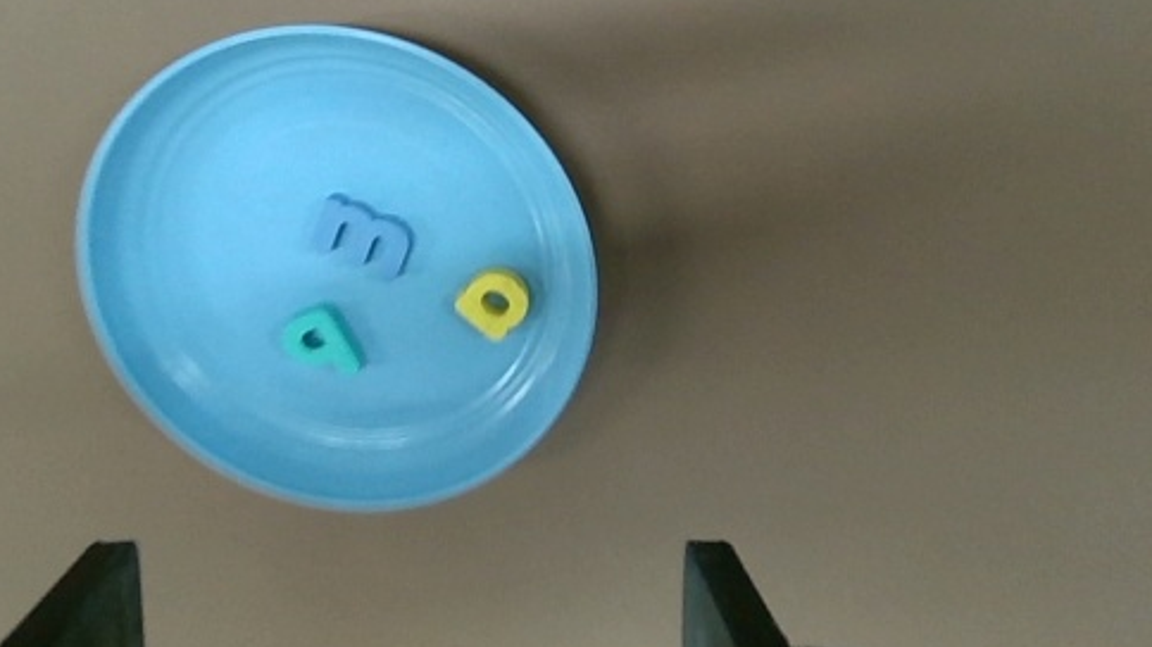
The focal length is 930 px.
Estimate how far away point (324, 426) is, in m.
0.384
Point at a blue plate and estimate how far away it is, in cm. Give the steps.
Position in the image: (301, 200)
Endpoints: (99, 148), (575, 386)
Apparent size = sqrt((575 - 99)**2 + (386 - 148)**2) = 532 px
Actual size ~ 19.6 cm
Depth = focal length * actual size / apparent size = 930 * 19.6 / 532 = 34.3 cm
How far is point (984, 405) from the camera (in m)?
0.357
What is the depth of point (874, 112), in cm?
32.5
